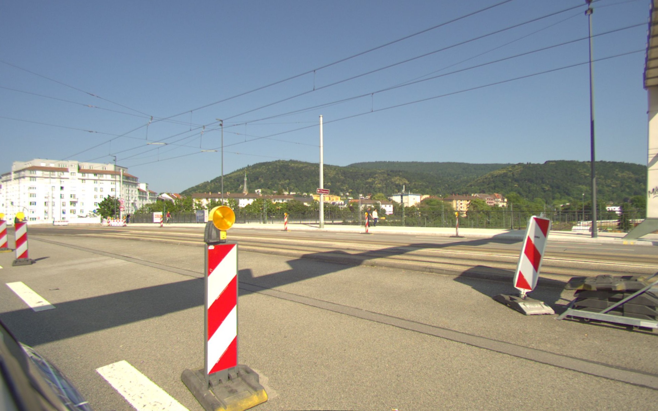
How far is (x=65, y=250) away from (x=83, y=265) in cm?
539

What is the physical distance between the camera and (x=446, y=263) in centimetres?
790

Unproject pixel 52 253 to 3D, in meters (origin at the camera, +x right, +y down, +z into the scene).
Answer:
(-10.01, 1.77, 12.61)

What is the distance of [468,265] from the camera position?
7.48m

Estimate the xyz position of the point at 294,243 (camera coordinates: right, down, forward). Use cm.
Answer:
(-114, 145, 1320)

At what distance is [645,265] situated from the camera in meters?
7.08

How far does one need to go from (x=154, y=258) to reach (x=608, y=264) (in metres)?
11.9

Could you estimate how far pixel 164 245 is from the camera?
562 inches

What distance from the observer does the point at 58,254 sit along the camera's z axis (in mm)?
12312

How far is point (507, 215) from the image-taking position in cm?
2433

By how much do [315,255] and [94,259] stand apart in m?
7.14

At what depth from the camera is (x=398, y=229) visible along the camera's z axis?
91.3 ft

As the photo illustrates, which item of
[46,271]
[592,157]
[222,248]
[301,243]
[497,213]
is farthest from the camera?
[497,213]

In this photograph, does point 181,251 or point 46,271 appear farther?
point 181,251

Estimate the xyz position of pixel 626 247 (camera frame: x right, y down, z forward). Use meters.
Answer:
(12.82, 1.76, 14.47)

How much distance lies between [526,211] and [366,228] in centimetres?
1183

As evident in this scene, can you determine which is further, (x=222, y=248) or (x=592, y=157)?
(x=592, y=157)

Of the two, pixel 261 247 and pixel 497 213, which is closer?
pixel 261 247

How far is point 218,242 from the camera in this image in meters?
14.0

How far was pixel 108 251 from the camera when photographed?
1276 centimetres

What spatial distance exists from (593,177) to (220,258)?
18.8 metres

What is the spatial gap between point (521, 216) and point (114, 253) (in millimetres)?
24136

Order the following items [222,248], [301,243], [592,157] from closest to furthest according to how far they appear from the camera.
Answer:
[222,248], [301,243], [592,157]
